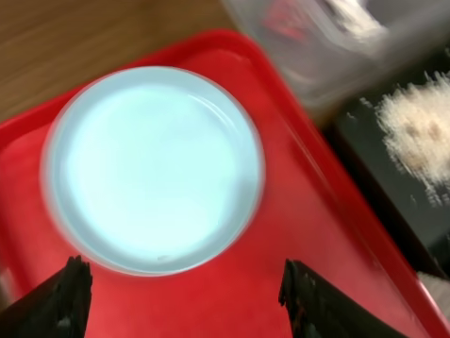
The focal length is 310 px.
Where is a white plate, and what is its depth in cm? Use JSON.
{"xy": [153, 172], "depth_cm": 27.8}
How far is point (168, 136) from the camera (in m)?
0.287
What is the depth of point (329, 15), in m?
0.324
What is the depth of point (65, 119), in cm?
26.4
